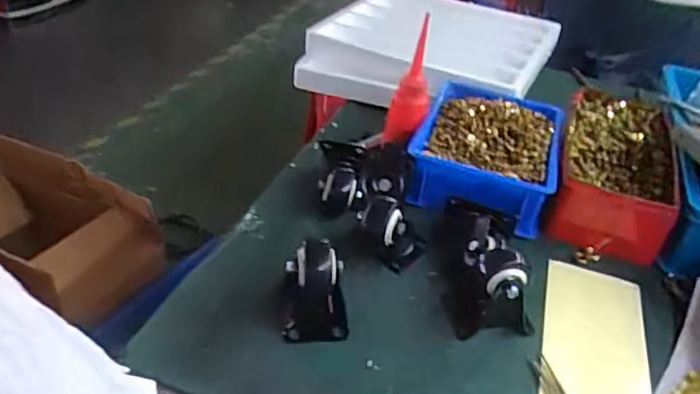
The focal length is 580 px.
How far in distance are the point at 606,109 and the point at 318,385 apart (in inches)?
20.15

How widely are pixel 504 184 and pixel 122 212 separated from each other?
1.07 meters

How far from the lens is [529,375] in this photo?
465 mm

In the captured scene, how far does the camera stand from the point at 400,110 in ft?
2.24

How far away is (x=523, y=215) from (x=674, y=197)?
0.493 ft

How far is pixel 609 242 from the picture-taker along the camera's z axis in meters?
0.59

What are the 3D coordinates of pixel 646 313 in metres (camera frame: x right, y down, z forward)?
(0.279, 0.110, 0.549)

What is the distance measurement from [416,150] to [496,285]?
20.0 centimetres

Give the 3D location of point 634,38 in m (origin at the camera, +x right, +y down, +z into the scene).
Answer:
(0.595, -0.333, 1.223)

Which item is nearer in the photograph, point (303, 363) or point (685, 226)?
point (303, 363)

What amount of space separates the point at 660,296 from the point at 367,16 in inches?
22.69

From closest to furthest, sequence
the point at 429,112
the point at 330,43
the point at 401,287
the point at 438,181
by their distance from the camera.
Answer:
the point at 401,287 → the point at 438,181 → the point at 429,112 → the point at 330,43

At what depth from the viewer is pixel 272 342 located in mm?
458

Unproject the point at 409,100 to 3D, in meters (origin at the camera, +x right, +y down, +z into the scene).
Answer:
(0.067, -0.110, 0.664)

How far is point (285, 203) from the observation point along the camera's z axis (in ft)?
1.99

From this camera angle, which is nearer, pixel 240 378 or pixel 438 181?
pixel 240 378

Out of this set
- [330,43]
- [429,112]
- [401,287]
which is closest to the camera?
[401,287]

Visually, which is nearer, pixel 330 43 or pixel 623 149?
pixel 623 149

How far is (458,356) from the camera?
47.2 centimetres

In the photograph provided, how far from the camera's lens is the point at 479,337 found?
490mm

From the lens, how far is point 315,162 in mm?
657

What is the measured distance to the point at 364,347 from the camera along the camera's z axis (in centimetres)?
46.8

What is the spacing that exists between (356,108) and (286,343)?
1.437 ft
